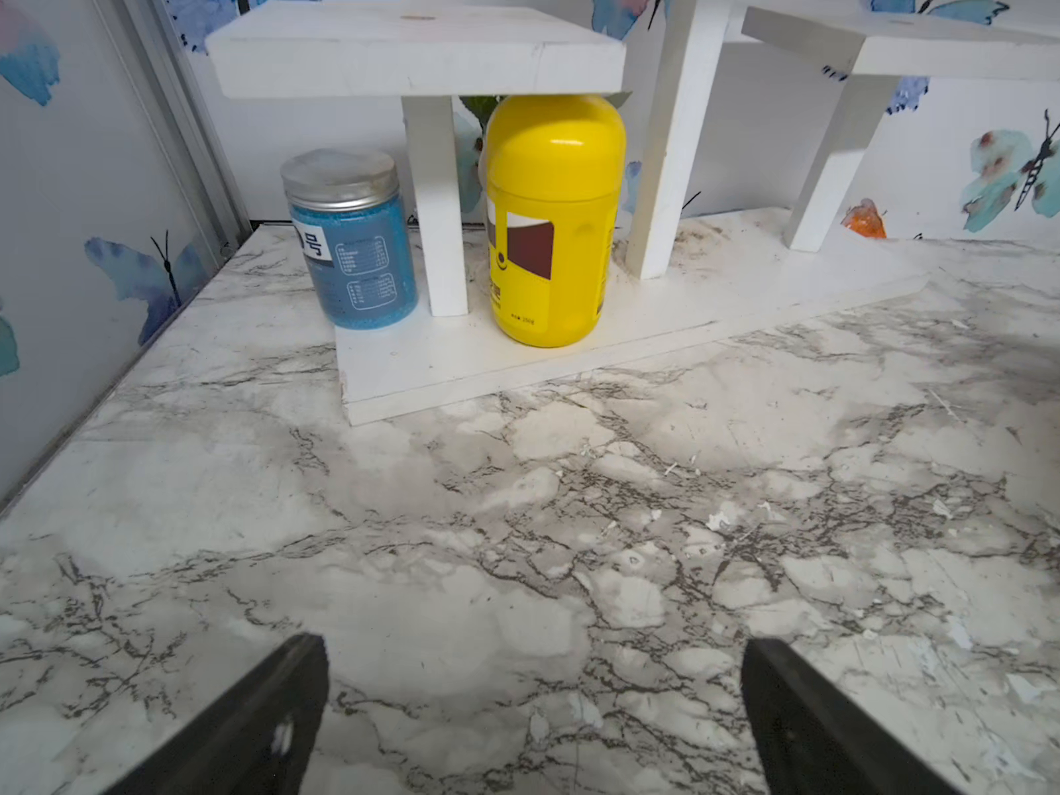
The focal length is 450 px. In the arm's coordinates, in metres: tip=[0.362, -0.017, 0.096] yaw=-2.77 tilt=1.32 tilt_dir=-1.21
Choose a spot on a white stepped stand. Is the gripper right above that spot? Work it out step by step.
White stepped stand: pixel (580, 351)
Where the gripper would land: (523, 763)
Error right in the image: about 0.032 m
Error up in the image: about 0.192 m
Image right, in the arm's axes = (cos(yaw), sin(yaw)) = (cos(-2.77), sin(-2.77)) = (-0.932, -0.363)
Image up, in the arm's axes = (-sin(yaw), cos(yaw)) = (0.363, -0.932)
Move = error right * image right + error up * image up = 0.032 * (-0.932, -0.363) + 0.192 * (0.363, -0.932) = (0.040, -0.191) m
Target = tip + move = (0.362, -0.017) + (0.040, -0.191) = (0.402, -0.208) m
Length of the move = sqrt(0.040^2 + (-0.191)^2) = 0.195 m
Lined up (within 0.02 m)? 0.195 >= 0.02, so no
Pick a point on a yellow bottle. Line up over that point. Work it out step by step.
Yellow bottle: pixel (551, 220)
Where the gripper would land: (523, 763)
Error right in the image: about 0.009 m
Error up in the image: about 0.183 m
Image right, in the arm's axes = (cos(yaw), sin(yaw)) = (cos(-2.77), sin(-2.77)) = (-0.932, -0.363)
Image up, in the arm's axes = (-sin(yaw), cos(yaw)) = (0.363, -0.932)
Move = error right * image right + error up * image up = 0.009 * (-0.932, -0.363) + 0.183 * (0.363, -0.932) = (0.058, -0.174) m
Target = tip + move = (0.362, -0.017) + (0.058, -0.174) = (0.420, -0.191) m
Length of the move = sqrt(0.058^2 + (-0.174)^2) = 0.183 m
Already lined up (within 0.02 m)? 0.183 >= 0.02, so no
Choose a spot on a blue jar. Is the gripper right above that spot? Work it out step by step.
Blue jar: pixel (348, 240)
Where the gripper would land: (523, 763)
Error right in the image: about -0.101 m
Error up in the image: about 0.201 m
Image right, in the arm's axes = (cos(yaw), sin(yaw)) = (cos(-2.77), sin(-2.77)) = (-0.932, -0.363)
Image up, in the arm's axes = (-sin(yaw), cos(yaw)) = (0.363, -0.932)
Move = error right * image right + error up * image up = -0.101 * (-0.932, -0.363) + 0.201 * (0.363, -0.932) = (0.167, -0.151) m
Target = tip + move = (0.362, -0.017) + (0.167, -0.151) = (0.529, -0.168) m
Length of the move = sqrt(0.167^2 + (-0.151)^2) = 0.225 m
Lined up (within 0.02 m)? 0.225 >= 0.02, so no
